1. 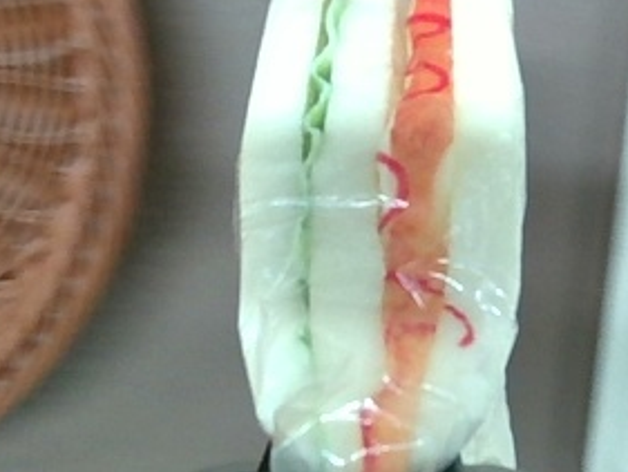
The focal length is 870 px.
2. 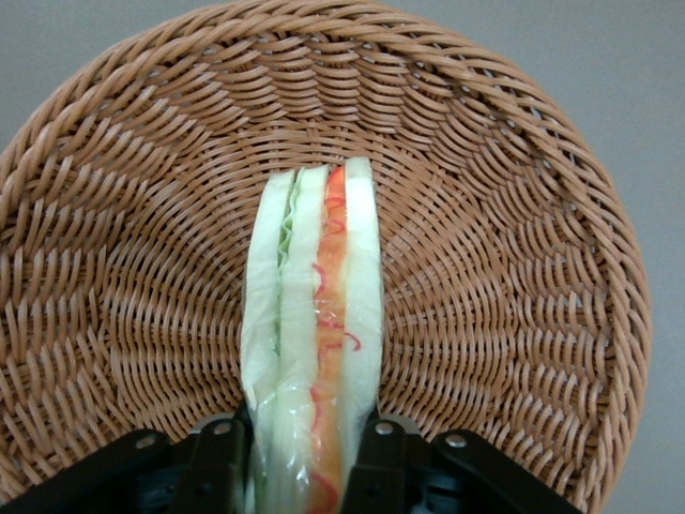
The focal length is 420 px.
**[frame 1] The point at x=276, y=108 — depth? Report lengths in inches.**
Close to 5.8 inches.

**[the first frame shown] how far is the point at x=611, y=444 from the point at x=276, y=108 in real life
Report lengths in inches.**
Somewhere around 10.2 inches.

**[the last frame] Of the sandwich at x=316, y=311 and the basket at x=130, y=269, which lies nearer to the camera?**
The sandwich is in front.

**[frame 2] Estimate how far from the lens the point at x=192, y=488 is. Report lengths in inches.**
Depth: 3.4 inches.

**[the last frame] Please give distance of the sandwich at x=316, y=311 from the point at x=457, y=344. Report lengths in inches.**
Somewhere around 4.1 inches.

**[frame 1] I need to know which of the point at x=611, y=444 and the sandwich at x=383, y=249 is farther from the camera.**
The point at x=611, y=444.

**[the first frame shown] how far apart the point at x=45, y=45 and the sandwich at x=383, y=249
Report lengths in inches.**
I get 9.1 inches.

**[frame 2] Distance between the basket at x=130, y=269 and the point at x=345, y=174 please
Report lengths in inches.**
About 4.9 inches, straight-line.

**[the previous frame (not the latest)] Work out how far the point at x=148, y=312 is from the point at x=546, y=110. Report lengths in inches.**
Roughly 6.9 inches.

